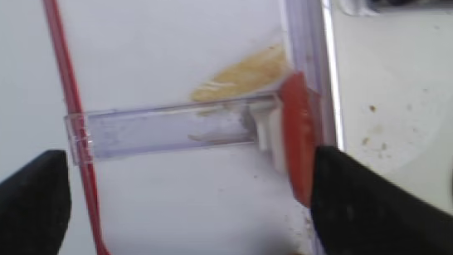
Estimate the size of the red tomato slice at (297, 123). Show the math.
Real size ≈ 8.0 cm
Edge pixels: (293, 75), (305, 206)
Size in the image = sqrt((305 - 293)^2 + (206 - 75)^2) = 132 px
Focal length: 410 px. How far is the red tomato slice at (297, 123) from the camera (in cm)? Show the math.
Depth = focal length * real size / size in the image = 410 * 8.0 / 132 = 24.8 cm
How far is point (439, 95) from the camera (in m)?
0.280
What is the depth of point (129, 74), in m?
0.296
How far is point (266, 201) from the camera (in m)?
0.307
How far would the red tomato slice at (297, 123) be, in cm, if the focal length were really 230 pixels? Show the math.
Depth = focal length * real size / size in the image = 230 * 8.0 / 132 = 13.9 cm
